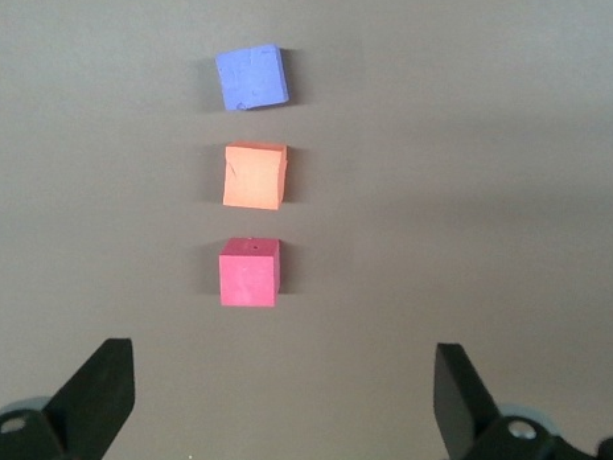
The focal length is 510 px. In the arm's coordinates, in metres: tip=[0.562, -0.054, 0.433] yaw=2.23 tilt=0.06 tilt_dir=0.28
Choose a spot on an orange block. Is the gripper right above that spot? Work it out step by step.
Orange block: at (254, 177)
Where the gripper would land: (317, 176)
Gap right in the picture ~ -0.066 m
Gap up in the picture ~ 0.008 m
Picture right, in the arm's axes = (cos(yaw), sin(yaw)) = (cos(2.23), sin(2.23)) = (-0.612, 0.790)
Picture up, in the arm's axes = (-sin(yaw), cos(yaw)) = (-0.790, -0.612)
Move = gap right * picture right + gap up * picture up = -0.066 * (-0.612, 0.790) + 0.008 * (-0.790, -0.612) = (0.034, -0.057) m
Target = tip + move = (0.562, -0.054) + (0.034, -0.057) = (0.596, -0.111) m
Distance to move = sqrt(0.034**2 + (-0.057)**2) = 0.066 m
Lined up (within 0.02 m)? 0.066 >= 0.02, so no
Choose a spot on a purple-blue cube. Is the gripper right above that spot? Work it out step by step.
Purple-blue cube: at (250, 76)
Where the gripper would land: (317, 176)
Gap right in the picture ~ -0.064 m
Gap up in the picture ~ 0.113 m
Picture right, in the arm's axes = (cos(yaw), sin(yaw)) = (cos(2.23), sin(2.23)) = (-0.612, 0.790)
Picture up, in the arm's axes = (-sin(yaw), cos(yaw)) = (-0.790, -0.612)
Move = gap right * picture right + gap up * picture up = -0.064 * (-0.612, 0.790) + 0.113 * (-0.790, -0.612) = (-0.050, -0.120) m
Target = tip + move = (0.562, -0.054) + (-0.050, -0.120) = (0.512, -0.174) m
Distance to move = sqrt((-0.050)**2 + (-0.120)**2) = 0.130 m
Lined up (within 0.02 m)? 0.130 >= 0.02, so no
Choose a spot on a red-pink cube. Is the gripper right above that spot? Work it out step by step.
Red-pink cube: at (249, 272)
Where the gripper would land: (317, 176)
Gap right in the picture ~ -0.076 m
Gap up in the picture ~ -0.097 m
Picture right, in the arm's axes = (cos(yaw), sin(yaw)) = (cos(2.23), sin(2.23)) = (-0.612, 0.790)
Picture up, in the arm's axes = (-sin(yaw), cos(yaw)) = (-0.790, -0.612)
Move = gap right * picture right + gap up * picture up = -0.076 * (-0.612, 0.790) + (-0.097) * (-0.790, -0.612) = (0.123, -0.001) m
Target = tip + move = (0.562, -0.054) + (0.123, -0.001) = (0.685, -0.055) m
Distance to move = sqrt(0.123**2 + (-0.001)**2) = 0.123 m
Lined up (within 0.02 m)? 0.123 >= 0.02, so no
